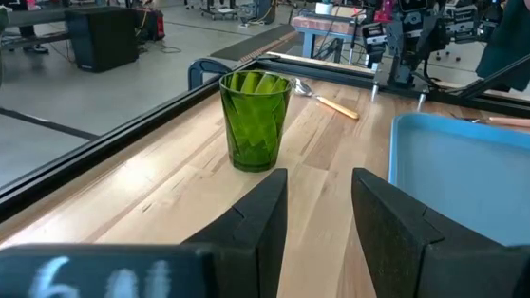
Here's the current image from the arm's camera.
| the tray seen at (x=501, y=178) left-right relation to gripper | right |
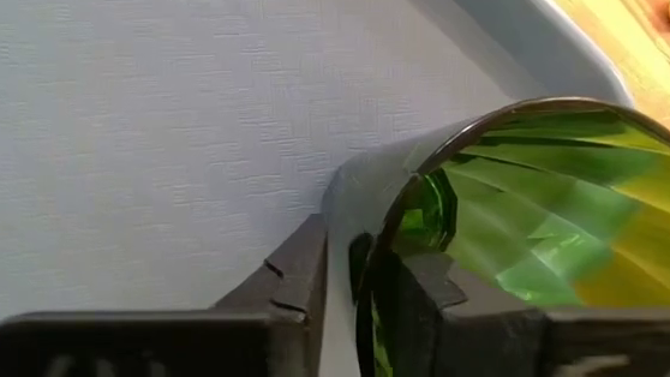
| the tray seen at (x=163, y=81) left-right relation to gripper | left |
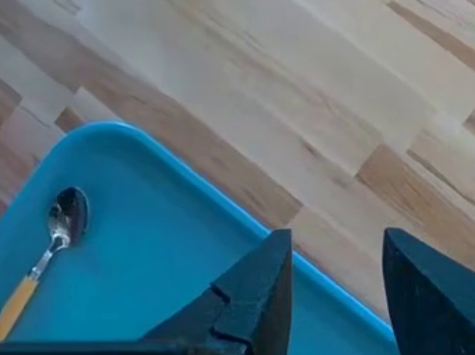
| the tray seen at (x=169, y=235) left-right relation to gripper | left |
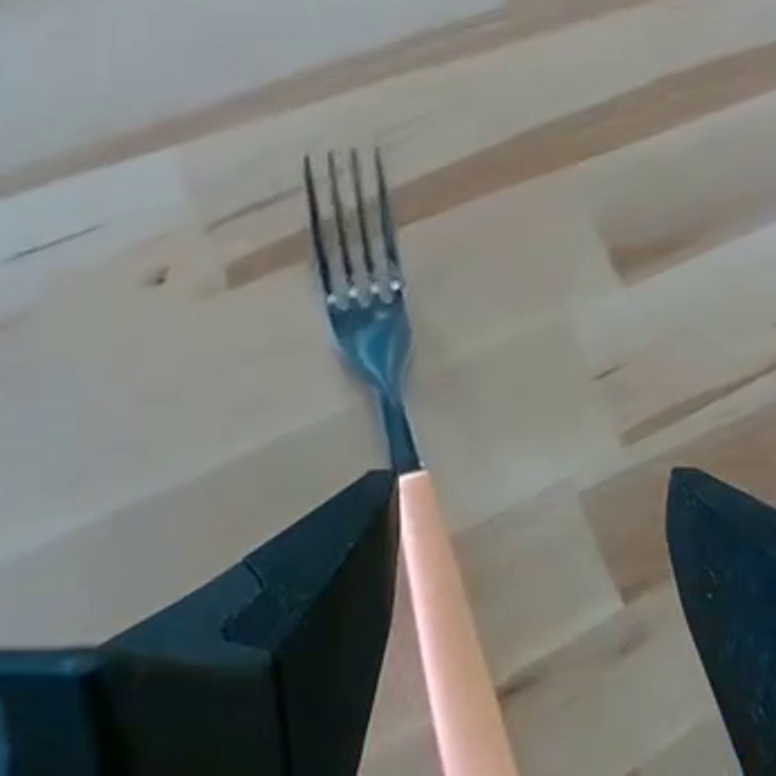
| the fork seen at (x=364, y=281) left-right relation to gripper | left |
